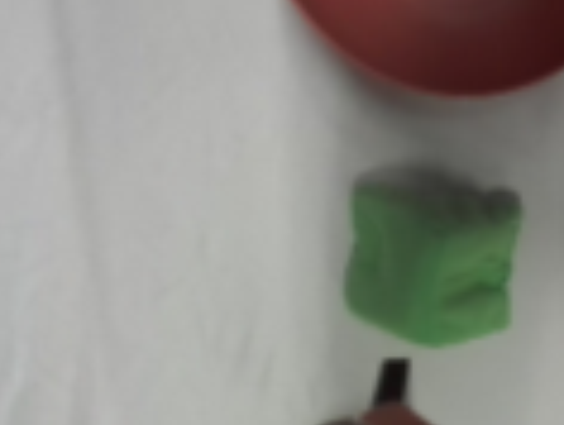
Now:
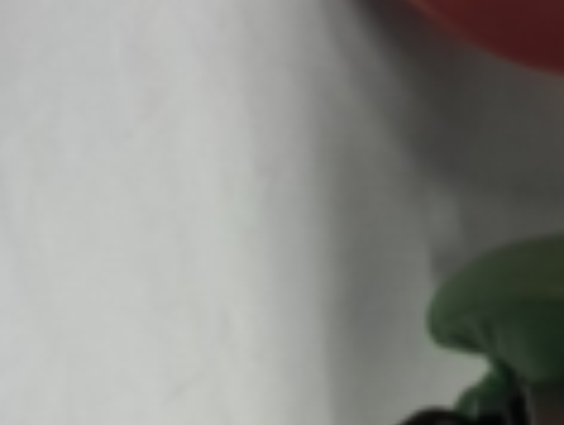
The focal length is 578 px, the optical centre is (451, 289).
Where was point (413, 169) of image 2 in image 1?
[347, 138]
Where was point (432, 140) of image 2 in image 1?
[360, 120]
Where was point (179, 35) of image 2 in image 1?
[198, 36]
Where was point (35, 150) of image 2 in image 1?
[95, 101]
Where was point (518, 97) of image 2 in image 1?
[418, 97]
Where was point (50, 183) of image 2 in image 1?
[102, 124]
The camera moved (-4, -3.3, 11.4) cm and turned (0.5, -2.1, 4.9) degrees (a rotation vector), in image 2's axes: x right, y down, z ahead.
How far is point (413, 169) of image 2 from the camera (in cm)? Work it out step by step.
In image 1: (347, 138)
Lens distortion: small
Corrected for the turn = (347, 138) rotated by (-0.5, 2.1, -4.9) degrees = (357, 153)
Shift in x = 357 - 413 = -56 px
Pixels from centre = 357 - 451 = -94 px
Depth = (focal length * move right - pixels from centre * move ahead) / shift = (578 * (-4) - (-94) * 11.4) / (-56) = (-2312 - (-1071.6)) / (-56) = -1240.4 / (-56) = 22.2 cm
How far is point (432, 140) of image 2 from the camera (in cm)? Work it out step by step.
In image 1: (360, 120)
Lens distortion: small
Corrected for the turn = (360, 120) rotated by (-0.5, 2.1, -4.9) degrees = (368, 134)
Shift in x = 368 - 432 = -64 px
Pixels from centre = 368 - 451 = -83 px
Depth = (focal length * move right - pixels from centre * move ahead) / shift = (578 * (-4) - (-83) * 11.4) / (-64) = (-2312 - (-946.2)) / (-64) = -1365.8 / (-64) = 21.3 cm
